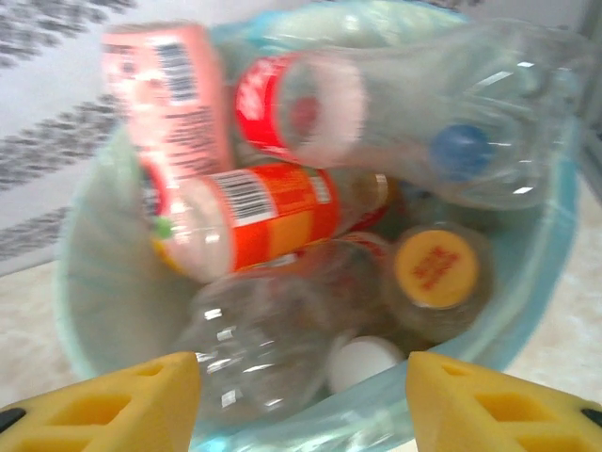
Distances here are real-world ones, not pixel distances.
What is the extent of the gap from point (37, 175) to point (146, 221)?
0.39 metres

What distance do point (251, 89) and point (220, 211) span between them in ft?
0.22

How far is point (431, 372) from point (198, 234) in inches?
5.82

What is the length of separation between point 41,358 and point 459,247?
674 millimetres

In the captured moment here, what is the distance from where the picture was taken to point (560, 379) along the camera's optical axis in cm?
34.6

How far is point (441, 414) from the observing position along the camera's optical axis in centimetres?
7.2

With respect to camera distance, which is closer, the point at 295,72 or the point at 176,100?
the point at 295,72

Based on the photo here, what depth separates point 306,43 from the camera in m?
0.24

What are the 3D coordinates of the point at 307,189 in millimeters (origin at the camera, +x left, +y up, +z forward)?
(-3, 23, 213)

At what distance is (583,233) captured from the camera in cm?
40.2

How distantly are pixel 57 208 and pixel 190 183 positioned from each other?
1.619 ft

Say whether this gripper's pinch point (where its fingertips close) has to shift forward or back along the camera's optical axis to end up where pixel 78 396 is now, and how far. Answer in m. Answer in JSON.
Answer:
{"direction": "back", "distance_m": 0.024}

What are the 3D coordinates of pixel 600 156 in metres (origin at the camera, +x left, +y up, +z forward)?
(-0.374, 0.091, 0.457)

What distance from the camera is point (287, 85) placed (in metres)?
0.19

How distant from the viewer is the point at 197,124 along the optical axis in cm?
22.4

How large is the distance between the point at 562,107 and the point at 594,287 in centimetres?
29.8

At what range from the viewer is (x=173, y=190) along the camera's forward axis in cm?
23.0

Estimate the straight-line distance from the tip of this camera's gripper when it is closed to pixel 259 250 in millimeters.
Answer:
110

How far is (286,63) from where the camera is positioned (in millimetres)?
193

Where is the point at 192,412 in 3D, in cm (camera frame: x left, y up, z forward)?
(2.7, -4.5, 9.0)

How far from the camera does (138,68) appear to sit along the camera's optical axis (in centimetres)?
20.3

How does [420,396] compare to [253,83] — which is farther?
[253,83]

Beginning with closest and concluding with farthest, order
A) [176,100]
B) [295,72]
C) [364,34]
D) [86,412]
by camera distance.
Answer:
1. [86,412]
2. [295,72]
3. [176,100]
4. [364,34]

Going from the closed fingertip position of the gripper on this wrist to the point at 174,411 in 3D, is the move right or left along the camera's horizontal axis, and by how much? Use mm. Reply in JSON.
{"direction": "left", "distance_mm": 27}

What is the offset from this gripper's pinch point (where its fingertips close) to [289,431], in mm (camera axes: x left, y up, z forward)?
(5, -38, 40)

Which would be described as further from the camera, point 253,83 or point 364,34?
point 364,34

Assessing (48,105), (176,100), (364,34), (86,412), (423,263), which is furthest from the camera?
(48,105)
